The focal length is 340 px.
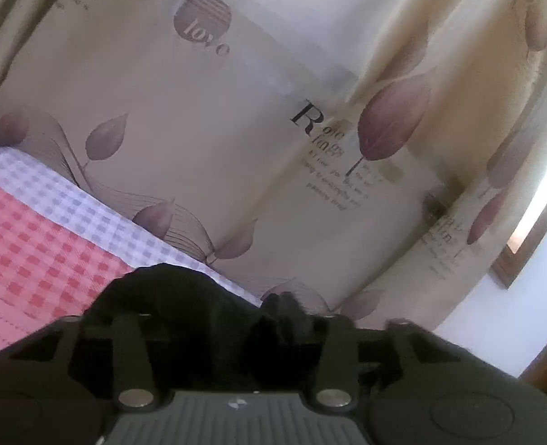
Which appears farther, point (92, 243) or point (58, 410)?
point (92, 243)

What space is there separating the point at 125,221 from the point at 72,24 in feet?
1.006

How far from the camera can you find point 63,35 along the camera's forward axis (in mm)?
335

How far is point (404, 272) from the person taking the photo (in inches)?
21.62

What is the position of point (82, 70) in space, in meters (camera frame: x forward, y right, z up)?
(0.383, -0.263, 0.217)

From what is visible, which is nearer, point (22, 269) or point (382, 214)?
point (22, 269)

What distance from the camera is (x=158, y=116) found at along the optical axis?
449 millimetres

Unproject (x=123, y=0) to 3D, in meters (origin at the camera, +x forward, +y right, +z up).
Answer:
(0.339, -0.189, 0.294)

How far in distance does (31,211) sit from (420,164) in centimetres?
55.0

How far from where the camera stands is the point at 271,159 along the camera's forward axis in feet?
1.586

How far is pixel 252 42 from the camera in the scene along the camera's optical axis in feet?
1.381

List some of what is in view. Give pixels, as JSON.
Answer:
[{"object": "black garment", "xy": [195, 298]}]

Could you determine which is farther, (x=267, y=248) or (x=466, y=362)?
(x=267, y=248)

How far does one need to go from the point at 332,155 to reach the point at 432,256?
259 millimetres

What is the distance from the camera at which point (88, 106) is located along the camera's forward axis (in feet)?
1.384

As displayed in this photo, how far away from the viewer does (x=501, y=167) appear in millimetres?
461

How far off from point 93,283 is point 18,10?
384 mm

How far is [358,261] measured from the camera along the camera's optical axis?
0.550 metres
